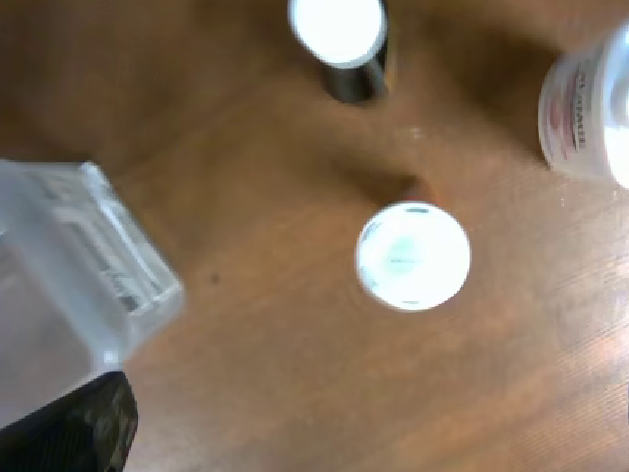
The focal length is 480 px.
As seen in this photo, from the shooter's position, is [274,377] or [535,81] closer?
[535,81]

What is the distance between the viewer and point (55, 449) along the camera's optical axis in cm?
7.3

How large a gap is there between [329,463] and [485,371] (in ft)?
0.401

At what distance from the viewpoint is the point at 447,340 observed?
28.8cm

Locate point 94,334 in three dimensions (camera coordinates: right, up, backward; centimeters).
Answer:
(-9.7, -4.4, -22.4)

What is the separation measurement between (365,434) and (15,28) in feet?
1.104

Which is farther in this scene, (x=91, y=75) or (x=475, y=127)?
(x=91, y=75)

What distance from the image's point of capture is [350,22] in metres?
0.159

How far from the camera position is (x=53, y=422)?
0.244 feet

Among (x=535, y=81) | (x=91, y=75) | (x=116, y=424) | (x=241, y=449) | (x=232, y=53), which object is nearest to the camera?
(x=116, y=424)

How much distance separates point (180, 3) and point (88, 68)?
71mm

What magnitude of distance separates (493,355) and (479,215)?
8.7 cm

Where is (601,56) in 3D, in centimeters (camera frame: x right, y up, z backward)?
(10.7, 6.7, -16.6)

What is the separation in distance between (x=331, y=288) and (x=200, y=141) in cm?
12.0

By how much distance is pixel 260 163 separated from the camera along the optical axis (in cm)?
29.1

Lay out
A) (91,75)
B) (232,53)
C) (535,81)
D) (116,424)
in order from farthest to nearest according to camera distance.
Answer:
(91,75) > (232,53) > (535,81) > (116,424)

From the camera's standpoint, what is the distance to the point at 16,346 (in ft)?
1.157

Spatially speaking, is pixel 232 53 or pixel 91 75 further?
pixel 91 75

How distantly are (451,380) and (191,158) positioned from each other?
0.211m

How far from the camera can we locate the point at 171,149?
30.1cm

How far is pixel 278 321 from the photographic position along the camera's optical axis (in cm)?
30.9

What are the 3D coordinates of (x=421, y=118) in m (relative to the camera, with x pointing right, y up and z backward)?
(0.061, 0.067, -0.266)

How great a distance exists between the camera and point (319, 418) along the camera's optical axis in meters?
0.317
